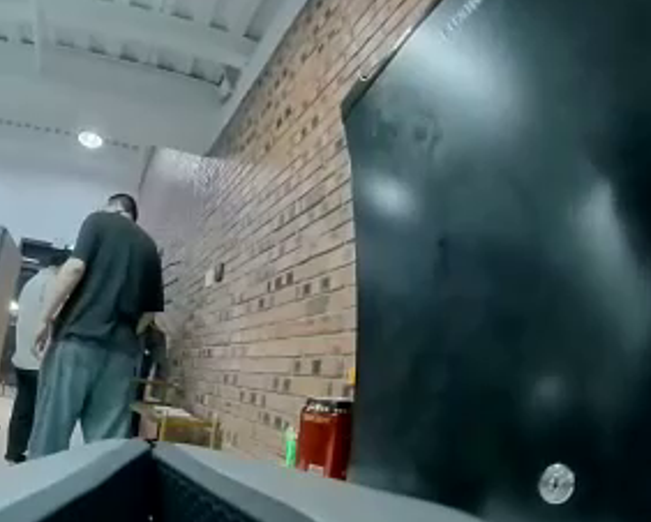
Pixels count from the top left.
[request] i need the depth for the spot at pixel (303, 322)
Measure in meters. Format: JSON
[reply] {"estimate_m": 1.12}
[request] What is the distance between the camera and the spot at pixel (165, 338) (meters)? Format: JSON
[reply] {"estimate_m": 2.34}
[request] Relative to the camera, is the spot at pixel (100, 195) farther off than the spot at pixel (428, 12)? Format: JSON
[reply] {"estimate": true}
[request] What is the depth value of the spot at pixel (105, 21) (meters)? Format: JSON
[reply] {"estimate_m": 1.55}
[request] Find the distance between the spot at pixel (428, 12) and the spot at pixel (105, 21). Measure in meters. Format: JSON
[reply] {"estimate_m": 2.14}
